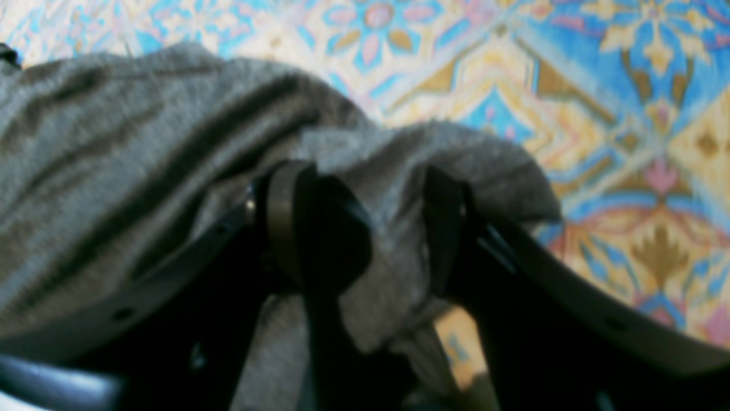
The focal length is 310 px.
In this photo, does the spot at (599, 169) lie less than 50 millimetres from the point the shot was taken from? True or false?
false
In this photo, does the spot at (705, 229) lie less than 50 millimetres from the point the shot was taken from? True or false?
false
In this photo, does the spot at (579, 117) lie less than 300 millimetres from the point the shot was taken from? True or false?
true
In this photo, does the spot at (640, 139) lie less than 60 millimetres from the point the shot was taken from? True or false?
false
